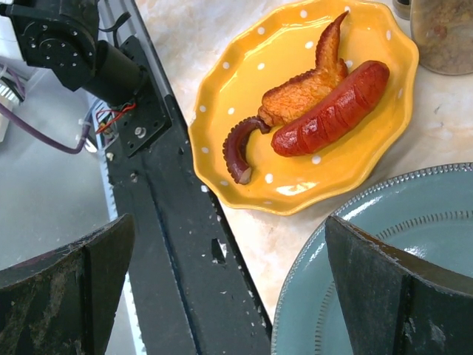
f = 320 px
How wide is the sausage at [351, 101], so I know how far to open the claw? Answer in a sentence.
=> The sausage at [351, 101] is approximately 3 cm in width.
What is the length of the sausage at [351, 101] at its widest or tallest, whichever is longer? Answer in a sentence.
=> The longest side of the sausage at [351, 101] is approximately 9 cm.
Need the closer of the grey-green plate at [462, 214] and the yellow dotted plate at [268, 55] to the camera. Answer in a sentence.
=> Checking the grey-green plate at [462, 214] against the yellow dotted plate at [268, 55], the one with less depth is the grey-green plate.
